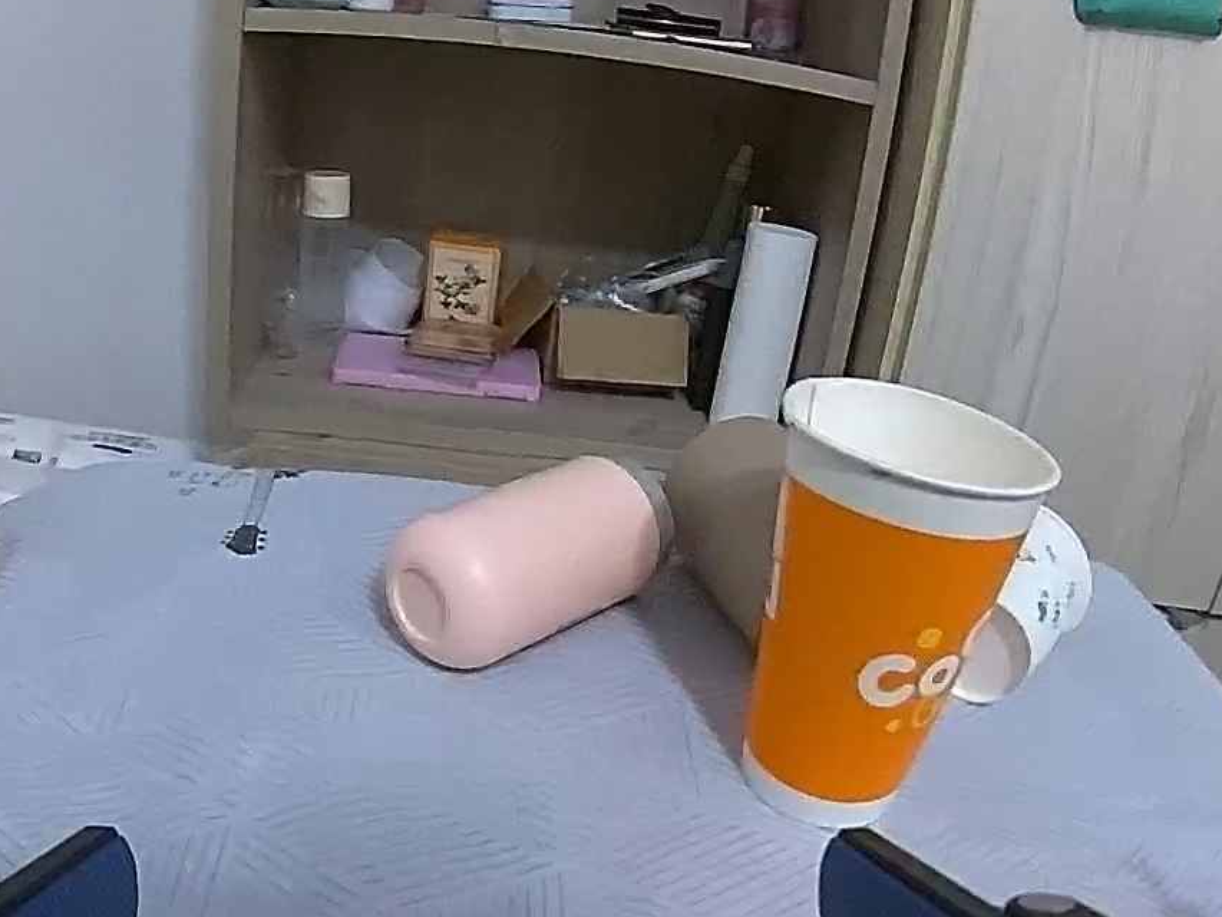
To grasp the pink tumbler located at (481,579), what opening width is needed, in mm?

~59 mm

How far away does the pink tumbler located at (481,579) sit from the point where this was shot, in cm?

~37.7 cm

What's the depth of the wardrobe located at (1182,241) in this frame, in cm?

~64.8 cm

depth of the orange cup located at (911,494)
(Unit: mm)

~274 mm

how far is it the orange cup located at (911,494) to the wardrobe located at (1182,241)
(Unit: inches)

~24.1 in

